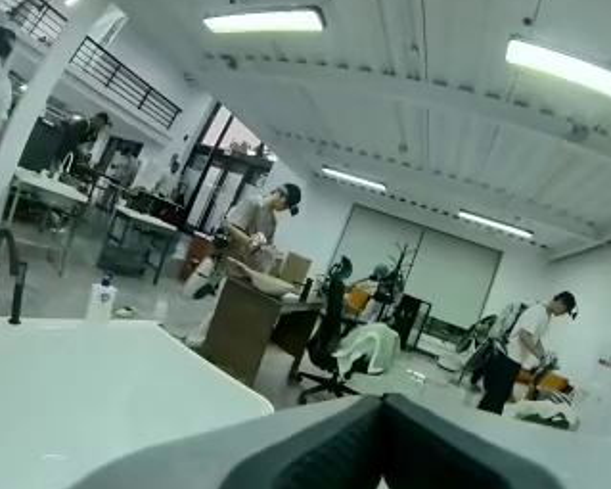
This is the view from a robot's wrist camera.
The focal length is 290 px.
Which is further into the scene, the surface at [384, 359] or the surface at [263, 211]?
the surface at [263, 211]

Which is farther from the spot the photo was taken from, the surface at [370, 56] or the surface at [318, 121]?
the surface at [318, 121]

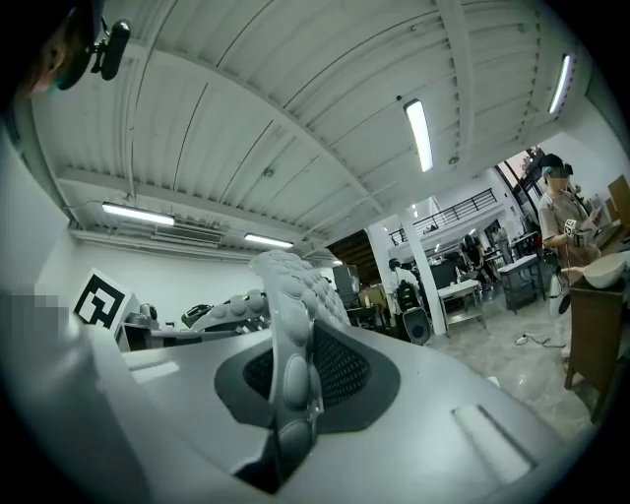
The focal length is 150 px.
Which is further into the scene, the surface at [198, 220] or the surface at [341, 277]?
the surface at [341, 277]

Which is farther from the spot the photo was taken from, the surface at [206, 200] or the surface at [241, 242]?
the surface at [241, 242]

